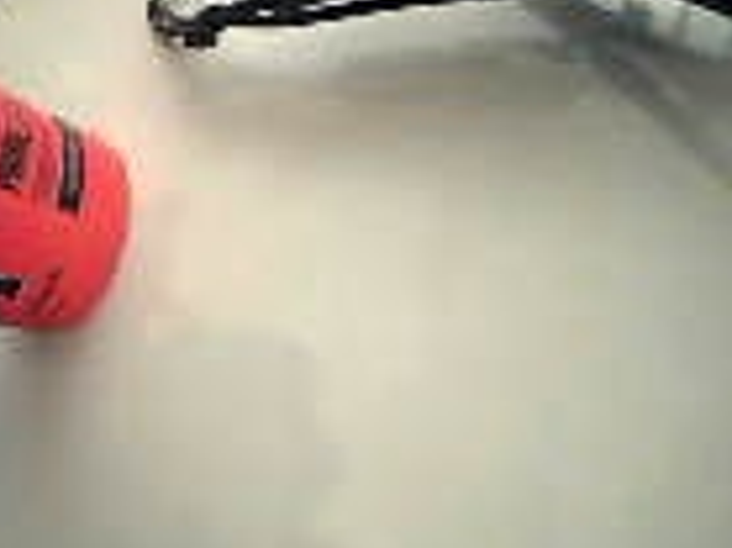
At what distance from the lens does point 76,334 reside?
10.0 cm

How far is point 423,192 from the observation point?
7.5 cm

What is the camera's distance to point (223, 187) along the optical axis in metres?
0.09

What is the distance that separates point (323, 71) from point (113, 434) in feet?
0.36

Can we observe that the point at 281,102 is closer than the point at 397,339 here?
No

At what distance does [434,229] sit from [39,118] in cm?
10.6

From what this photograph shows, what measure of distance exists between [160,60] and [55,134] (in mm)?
52

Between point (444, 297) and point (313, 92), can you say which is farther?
point (313, 92)

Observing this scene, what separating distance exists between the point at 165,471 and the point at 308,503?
0.04 metres

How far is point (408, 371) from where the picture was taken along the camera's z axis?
68 mm

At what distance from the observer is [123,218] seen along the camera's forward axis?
10.2cm

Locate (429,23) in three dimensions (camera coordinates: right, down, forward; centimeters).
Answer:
(1.7, -5.6, 8.3)

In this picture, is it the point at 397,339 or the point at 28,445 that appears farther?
the point at 28,445

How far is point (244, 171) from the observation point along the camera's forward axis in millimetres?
91

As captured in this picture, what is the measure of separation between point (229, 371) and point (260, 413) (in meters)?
0.01

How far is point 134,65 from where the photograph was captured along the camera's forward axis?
12.3cm

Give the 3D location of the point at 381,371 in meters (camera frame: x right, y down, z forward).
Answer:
(0.003, 0.017, 0.070)

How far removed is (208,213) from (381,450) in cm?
6.7

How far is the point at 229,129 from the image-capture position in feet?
0.32

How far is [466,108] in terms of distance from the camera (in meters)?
0.08

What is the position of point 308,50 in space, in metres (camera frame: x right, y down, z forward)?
(-0.012, -0.057, 0.094)
